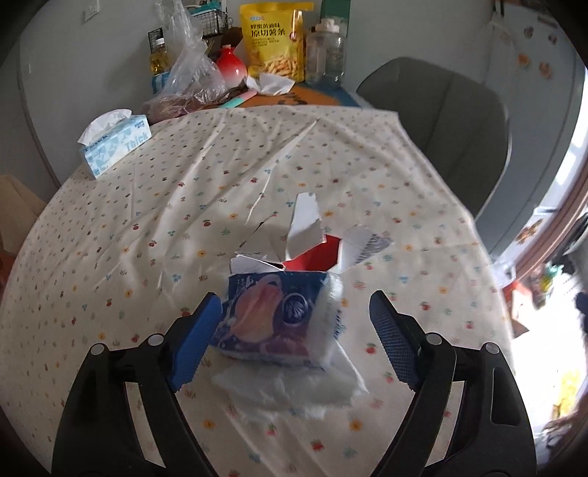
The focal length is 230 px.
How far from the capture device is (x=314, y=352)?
0.315 feet

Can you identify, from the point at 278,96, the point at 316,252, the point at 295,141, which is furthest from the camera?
the point at 278,96

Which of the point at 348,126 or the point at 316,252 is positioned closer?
the point at 316,252

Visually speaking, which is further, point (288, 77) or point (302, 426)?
point (288, 77)

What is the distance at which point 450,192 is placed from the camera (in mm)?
243

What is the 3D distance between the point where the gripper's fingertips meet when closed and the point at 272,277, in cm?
1.6

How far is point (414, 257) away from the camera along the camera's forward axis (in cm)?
17.5

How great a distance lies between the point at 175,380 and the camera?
0.057 metres

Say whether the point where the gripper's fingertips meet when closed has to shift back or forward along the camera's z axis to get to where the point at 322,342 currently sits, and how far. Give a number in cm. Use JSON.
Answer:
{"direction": "back", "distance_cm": 3.0}

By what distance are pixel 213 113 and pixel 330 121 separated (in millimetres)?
223

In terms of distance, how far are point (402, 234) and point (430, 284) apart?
0.055 m

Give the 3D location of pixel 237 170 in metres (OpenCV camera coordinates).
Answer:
(-0.066, -0.076, 0.254)

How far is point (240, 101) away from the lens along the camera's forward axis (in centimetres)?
43.7

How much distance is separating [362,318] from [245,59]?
69.7 cm

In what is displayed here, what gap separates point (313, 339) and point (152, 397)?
0.077 metres

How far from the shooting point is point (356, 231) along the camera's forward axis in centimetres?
15.9

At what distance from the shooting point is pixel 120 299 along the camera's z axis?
14.3 centimetres

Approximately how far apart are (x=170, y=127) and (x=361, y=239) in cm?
40.8

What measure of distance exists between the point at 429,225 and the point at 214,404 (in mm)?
237

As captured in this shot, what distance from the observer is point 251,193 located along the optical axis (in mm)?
225

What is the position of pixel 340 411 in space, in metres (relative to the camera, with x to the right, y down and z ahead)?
(0.028, 0.106, 0.103)

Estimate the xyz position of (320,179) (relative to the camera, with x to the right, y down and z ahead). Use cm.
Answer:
(2.9, -6.0, 24.1)

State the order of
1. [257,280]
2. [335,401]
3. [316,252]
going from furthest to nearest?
[316,252] > [257,280] > [335,401]

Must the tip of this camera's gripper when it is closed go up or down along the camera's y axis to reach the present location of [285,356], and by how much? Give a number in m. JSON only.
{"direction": "down", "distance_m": 0.022}

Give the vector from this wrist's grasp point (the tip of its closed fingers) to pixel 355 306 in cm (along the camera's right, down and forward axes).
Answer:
(4.4, 1.5, 1.9)

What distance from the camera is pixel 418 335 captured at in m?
0.071

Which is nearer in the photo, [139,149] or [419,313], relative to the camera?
[419,313]
